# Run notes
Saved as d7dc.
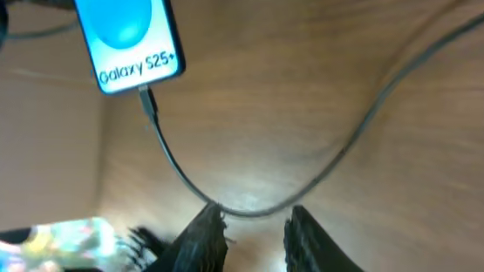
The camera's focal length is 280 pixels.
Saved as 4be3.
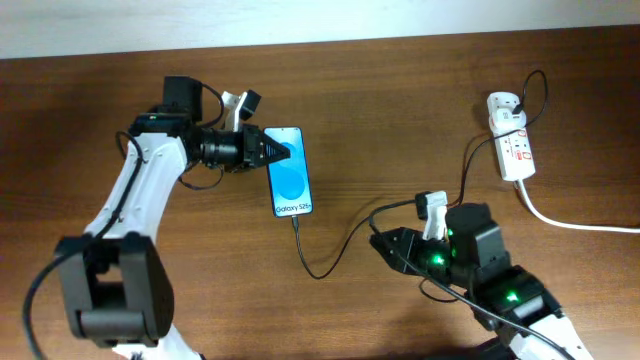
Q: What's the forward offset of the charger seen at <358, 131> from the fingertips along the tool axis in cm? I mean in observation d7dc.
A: 14 centimeters more.
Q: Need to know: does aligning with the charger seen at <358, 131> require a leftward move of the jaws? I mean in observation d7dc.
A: nope
